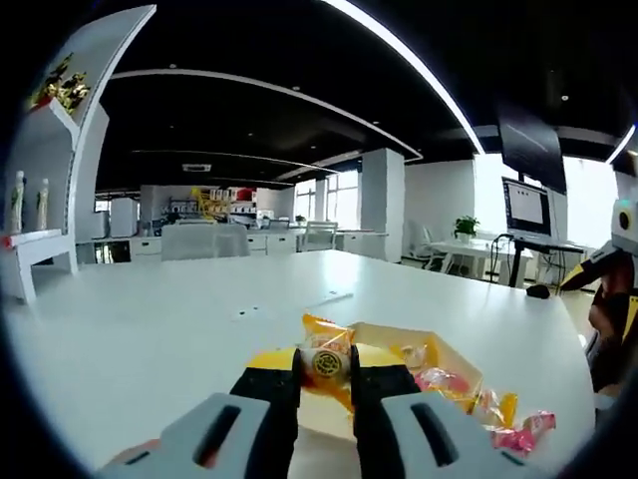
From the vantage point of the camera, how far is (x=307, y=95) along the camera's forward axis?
7.695 ft

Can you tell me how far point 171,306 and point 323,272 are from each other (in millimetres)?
489

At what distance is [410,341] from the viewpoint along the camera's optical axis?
0.817 feet

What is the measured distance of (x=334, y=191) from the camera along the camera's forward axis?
5.42 m

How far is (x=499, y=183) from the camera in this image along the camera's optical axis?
310.9cm

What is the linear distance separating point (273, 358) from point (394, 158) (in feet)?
15.20

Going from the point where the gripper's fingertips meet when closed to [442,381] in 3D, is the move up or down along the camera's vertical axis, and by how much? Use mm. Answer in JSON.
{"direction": "down", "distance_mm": 88}

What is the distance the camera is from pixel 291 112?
9.481 feet

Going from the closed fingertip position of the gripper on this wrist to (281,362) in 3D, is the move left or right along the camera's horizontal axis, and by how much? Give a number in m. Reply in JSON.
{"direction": "left", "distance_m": 0.018}

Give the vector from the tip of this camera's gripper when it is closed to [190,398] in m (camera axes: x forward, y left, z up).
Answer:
(0.012, 0.135, -0.108)

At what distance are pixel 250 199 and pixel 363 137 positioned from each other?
153.87 inches

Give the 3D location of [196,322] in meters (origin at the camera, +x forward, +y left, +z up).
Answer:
(0.297, 0.224, -0.138)

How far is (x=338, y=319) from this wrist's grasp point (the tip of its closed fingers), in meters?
0.26

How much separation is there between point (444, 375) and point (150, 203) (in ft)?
22.10

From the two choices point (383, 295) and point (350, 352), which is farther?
point (383, 295)

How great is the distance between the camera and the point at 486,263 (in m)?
3.11

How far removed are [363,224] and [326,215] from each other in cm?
130.6

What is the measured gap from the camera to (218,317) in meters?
0.33

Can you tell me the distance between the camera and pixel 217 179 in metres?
5.81

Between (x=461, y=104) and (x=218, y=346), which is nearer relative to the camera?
(x=218, y=346)

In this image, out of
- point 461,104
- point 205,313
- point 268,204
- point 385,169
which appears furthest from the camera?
point 268,204

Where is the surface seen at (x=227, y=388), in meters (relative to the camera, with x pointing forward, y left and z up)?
(0.168, 0.105, -0.156)

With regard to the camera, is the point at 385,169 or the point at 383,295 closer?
the point at 383,295

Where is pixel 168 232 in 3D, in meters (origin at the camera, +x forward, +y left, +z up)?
(0.751, 0.703, 0.050)

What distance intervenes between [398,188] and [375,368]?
448.2 cm

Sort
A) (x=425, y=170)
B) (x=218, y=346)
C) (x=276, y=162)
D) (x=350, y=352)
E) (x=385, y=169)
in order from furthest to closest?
1. (x=276, y=162)
2. (x=425, y=170)
3. (x=385, y=169)
4. (x=218, y=346)
5. (x=350, y=352)

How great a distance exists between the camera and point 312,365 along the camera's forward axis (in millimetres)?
92
